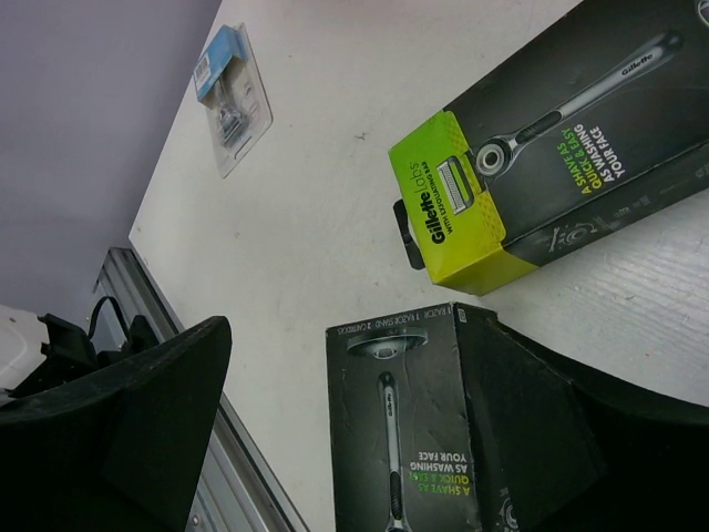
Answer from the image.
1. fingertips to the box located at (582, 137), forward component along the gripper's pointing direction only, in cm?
9.2 centimeters from the fingertips.
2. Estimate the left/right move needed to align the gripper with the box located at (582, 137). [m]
0.109 meters right, approximately.
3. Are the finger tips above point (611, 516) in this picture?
Yes.
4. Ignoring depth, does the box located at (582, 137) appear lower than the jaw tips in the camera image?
No.
